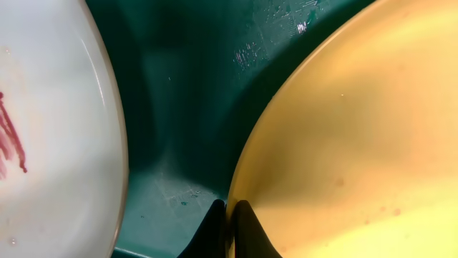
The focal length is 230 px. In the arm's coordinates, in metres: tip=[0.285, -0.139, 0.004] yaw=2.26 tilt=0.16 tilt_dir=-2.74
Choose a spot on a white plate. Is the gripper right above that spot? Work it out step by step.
White plate: pixel (49, 129)
Going straight down, the gripper lands at: (227, 199)
Offset right in the picture ≈ -0.063 m
Offset up in the picture ≈ 0.037 m
Picture right, in the arm's axes = (cos(yaw), sin(yaw)) = (cos(2.26), sin(2.26)) = (-0.636, 0.772)
Picture up, in the arm's axes = (-sin(yaw), cos(yaw)) = (-0.772, -0.636)
Move = offset right * picture right + offset up * picture up = -0.063 * (-0.636, 0.772) + 0.037 * (-0.772, -0.636) = (0.012, -0.072) m
Goal = tip + move = (0.285, -0.139) + (0.012, -0.072) = (0.297, -0.211) m
Distance to move = sqrt(0.012^2 + (-0.072)^2) = 0.073 m
Lined up (within 0.02 m)? 0.073 >= 0.02, so no
